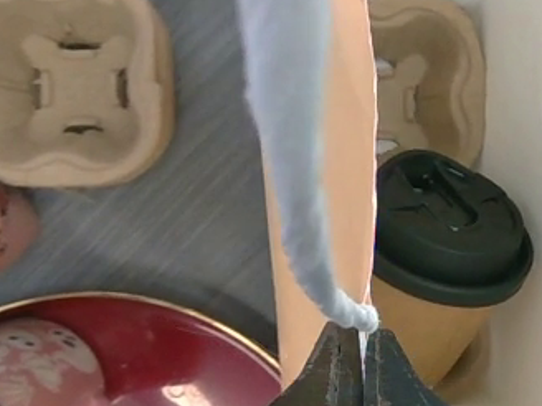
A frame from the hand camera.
Pixel [380, 340]: less than 20 centimeters from camera?
Yes
Compute the norm of the vector from pixel [123, 60] to pixel [380, 340]. Use cm. Reply in plain English.
Straight line: 29.0 centimeters.
How far apart, point to point, are pixel [124, 162] and pixel [164, 38], in cm? Reply in plain English.
Best guess: 6.7 centimeters.
How far would I have to move to get from pixel [52, 306] to pixel [499, 154] in a straight line, in cm? Reply in plain English.
Best guess: 26.4 centimeters.
Depth to pixel [124, 162], please. Use cm. Reply in plain English.
Maybe 34.0 centimeters.
Compute the depth of pixel [326, 339] in camera coordinates. Use cm. Reply in plain English.
Approximately 12.8 centimeters.
What is the depth value of pixel [123, 60], in cm? Reply in plain English.
Its depth is about 37.6 centimeters.
From the camera, how far is pixel [164, 38], in cm? Reply in plain English.
I'd estimate 35.1 centimeters.
